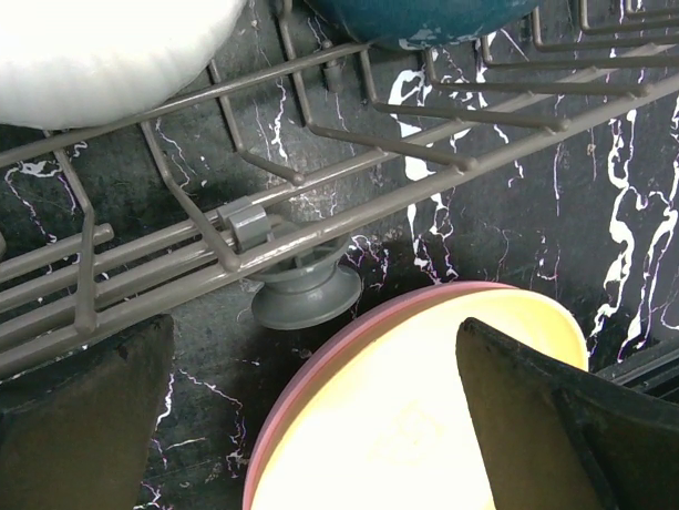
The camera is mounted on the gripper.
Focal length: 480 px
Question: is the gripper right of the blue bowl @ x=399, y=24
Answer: no

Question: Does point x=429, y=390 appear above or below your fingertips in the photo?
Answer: below

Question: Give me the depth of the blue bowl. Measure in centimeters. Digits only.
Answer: 13.1

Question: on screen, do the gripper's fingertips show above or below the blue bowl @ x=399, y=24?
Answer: below

